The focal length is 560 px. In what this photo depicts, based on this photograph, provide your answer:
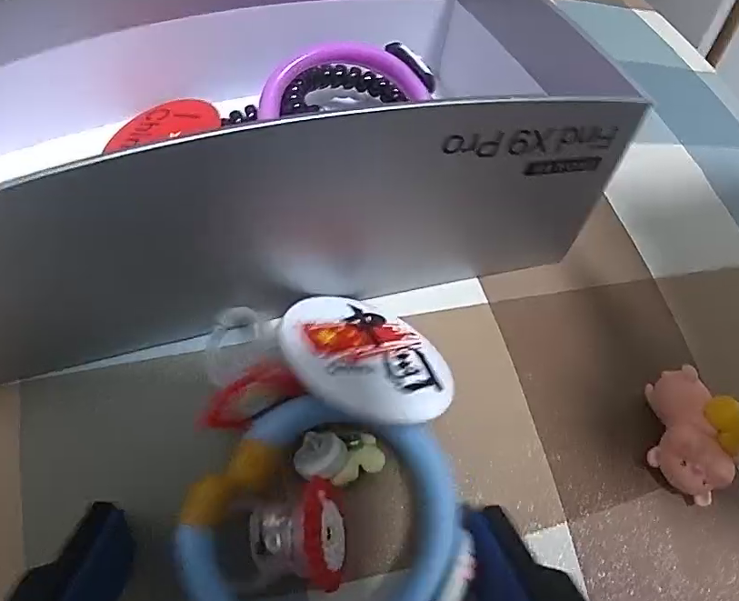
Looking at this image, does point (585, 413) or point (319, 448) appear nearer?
point (319, 448)

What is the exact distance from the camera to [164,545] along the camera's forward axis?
10.7 centimetres

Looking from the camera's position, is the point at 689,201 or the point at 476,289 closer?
the point at 476,289

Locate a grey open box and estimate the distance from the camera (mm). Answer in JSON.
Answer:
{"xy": [204, 229], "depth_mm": 105}

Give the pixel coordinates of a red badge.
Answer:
(160, 125)

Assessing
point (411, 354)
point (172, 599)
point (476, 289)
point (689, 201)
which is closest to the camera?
point (172, 599)

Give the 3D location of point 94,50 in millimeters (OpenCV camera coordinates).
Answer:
(-83, -83, 150)

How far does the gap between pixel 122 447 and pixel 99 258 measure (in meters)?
0.046

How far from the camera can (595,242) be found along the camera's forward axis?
0.172 m

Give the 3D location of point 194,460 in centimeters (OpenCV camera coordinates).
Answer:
(-3.9, 3.6, 11.8)

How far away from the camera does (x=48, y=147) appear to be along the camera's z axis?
0.546ft

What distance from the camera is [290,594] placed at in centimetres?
10.5

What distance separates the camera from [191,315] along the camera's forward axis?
0.417 ft

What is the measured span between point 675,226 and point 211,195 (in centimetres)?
16.5

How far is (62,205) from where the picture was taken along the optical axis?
0.086m

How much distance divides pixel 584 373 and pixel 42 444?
0.141 m

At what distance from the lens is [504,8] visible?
156 millimetres

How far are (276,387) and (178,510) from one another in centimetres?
3.5

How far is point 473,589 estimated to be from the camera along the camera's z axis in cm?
10.8

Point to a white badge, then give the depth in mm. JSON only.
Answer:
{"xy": [366, 362], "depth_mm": 120}

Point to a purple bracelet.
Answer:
(343,53)
